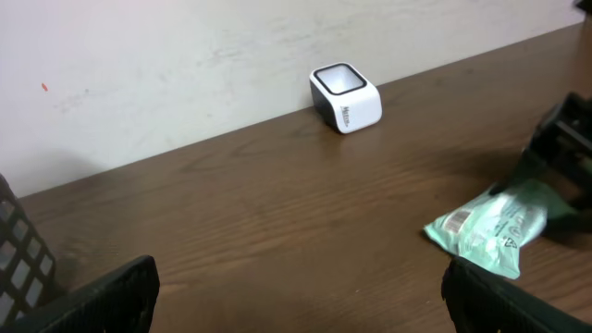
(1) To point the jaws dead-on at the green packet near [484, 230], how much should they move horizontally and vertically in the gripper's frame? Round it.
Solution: Aligning the claw with the green packet near [484, 230] in gripper coordinates takes 17 cm right and 10 cm down.
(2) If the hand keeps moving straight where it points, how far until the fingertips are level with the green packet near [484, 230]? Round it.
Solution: In the pointing direction, the distance still to close between the jaws and the green packet near [484, 230] is 15 cm.
